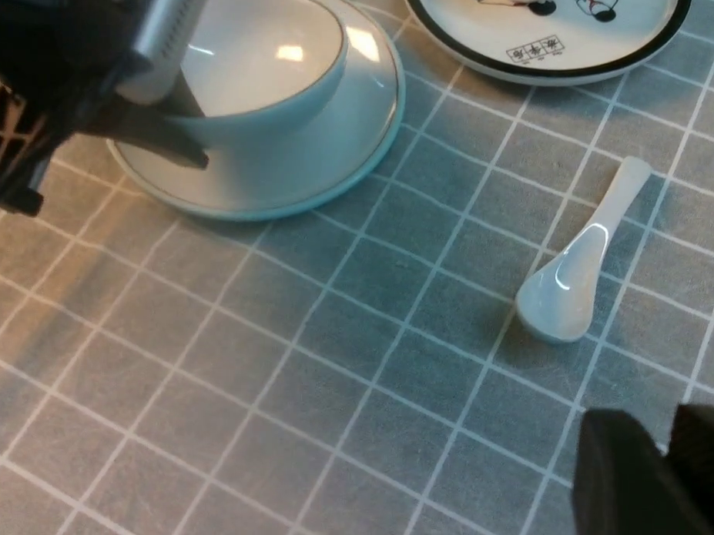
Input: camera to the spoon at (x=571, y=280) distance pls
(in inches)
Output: Depth: 14.4 in.
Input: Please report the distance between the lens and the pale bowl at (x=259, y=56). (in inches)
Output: Somewhere near 16.0 in.
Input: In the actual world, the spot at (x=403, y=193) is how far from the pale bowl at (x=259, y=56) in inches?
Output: About 4.5 in.
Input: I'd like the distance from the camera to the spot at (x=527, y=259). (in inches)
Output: 15.3 in or so.
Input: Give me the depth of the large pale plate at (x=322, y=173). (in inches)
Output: Approximately 15.6 in.
